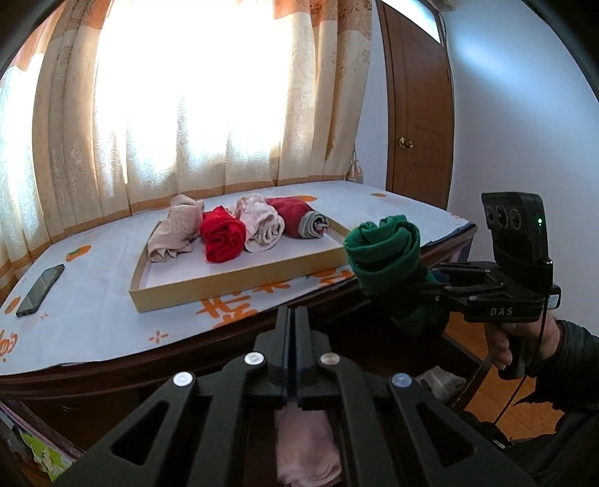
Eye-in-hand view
Assess if the spot at pixel (154, 243) is at a larger distance from the camera than the spot at pixel (217, 324). Answer yes or no. yes
Straight-line distance, the shallow cardboard tray seen at (240, 281) to the spot at pixel (318, 393)? Answer in cm. Roughly is fine. Tell me briefly. Around 19cm.
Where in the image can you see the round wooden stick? This photo doesn't show any round wooden stick.
